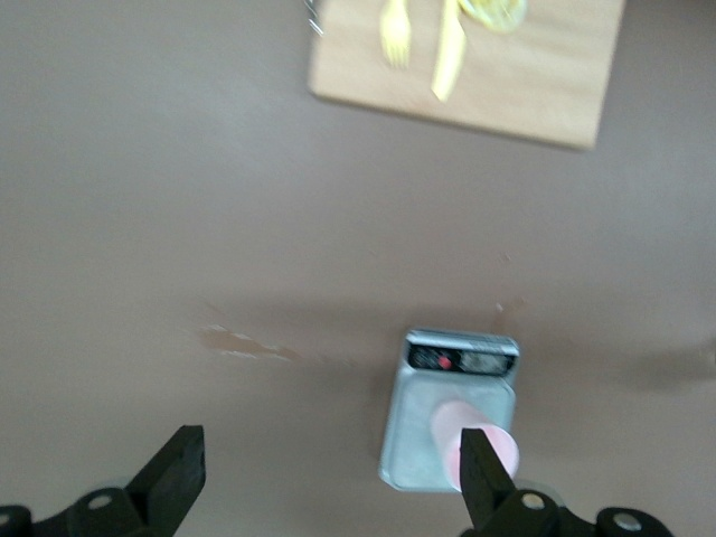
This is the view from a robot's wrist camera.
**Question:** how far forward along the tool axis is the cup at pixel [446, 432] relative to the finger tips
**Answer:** Something like 29.1cm.

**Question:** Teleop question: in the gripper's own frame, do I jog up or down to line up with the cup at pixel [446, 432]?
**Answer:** In gripper coordinates, pointing straight at the cup at pixel [446, 432] requires the gripper to move down.

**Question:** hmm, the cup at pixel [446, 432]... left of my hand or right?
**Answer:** Looks like right.

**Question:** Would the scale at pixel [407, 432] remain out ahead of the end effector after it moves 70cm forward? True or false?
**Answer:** False

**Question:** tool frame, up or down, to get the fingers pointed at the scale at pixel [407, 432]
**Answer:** For pointing at the scale at pixel [407, 432], the required vertical shift in the tool frame is down.

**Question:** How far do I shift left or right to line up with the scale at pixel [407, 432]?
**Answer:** 6.5cm to the right to line up with the scale at pixel [407, 432].

